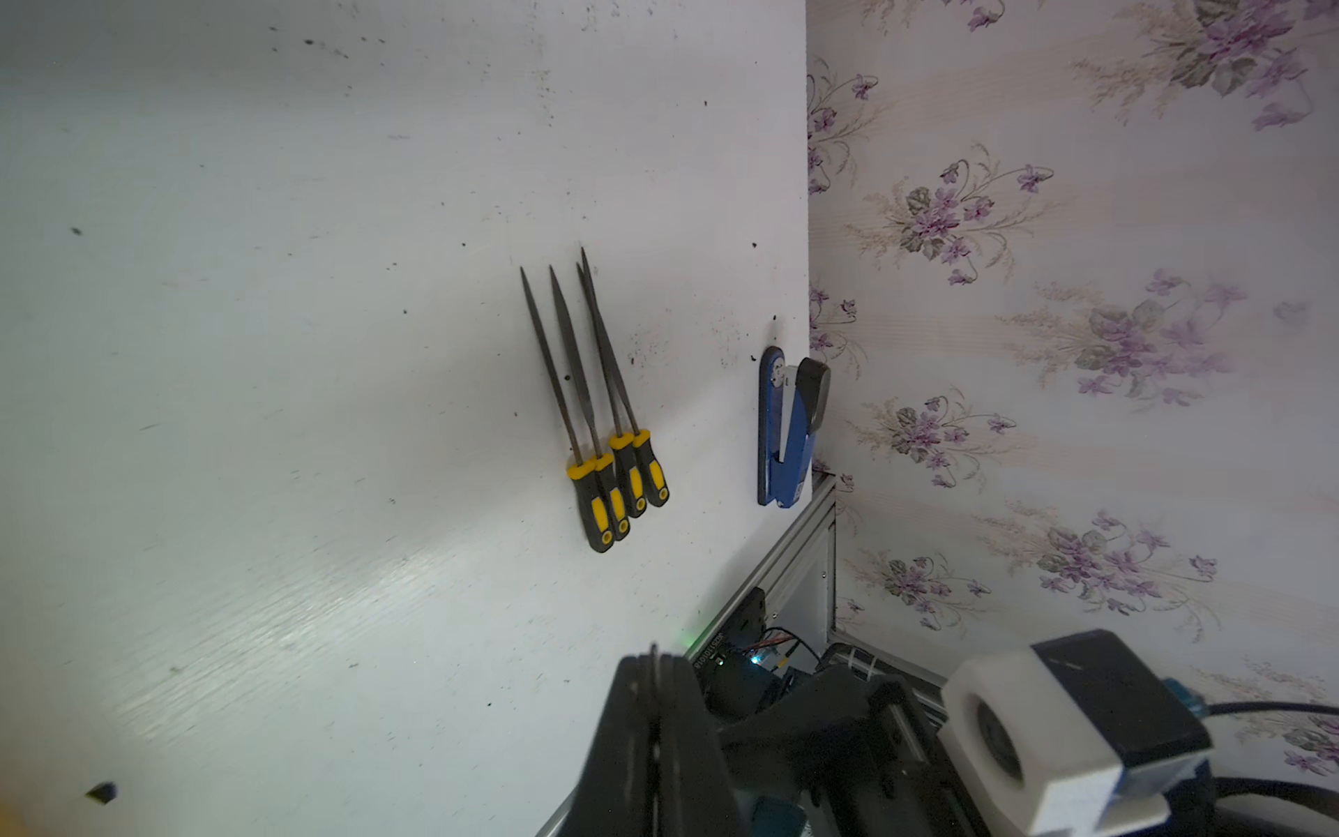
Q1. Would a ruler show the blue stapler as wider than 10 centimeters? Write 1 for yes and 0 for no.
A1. 0

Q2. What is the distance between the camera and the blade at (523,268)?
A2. Around 25.5 centimeters

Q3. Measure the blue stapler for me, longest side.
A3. Around 13.9 centimeters

